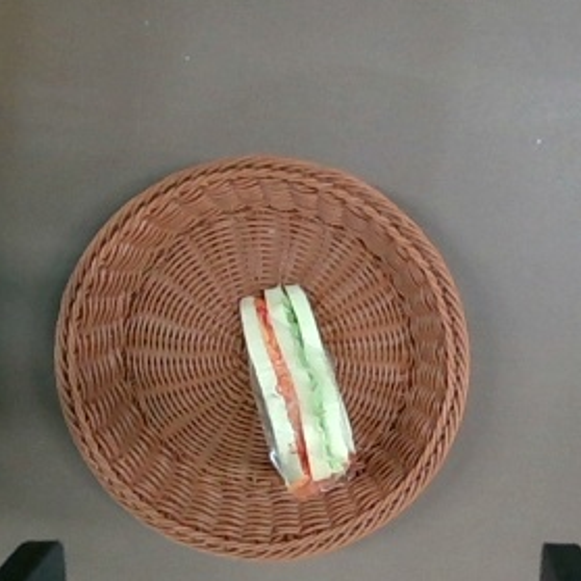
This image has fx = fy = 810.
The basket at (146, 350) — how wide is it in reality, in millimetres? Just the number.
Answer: 291
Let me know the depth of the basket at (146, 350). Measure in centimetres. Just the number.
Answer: 61.0
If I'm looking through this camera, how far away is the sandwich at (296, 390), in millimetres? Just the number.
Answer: 535
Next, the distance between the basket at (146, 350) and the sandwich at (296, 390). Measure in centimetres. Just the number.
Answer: 14.4
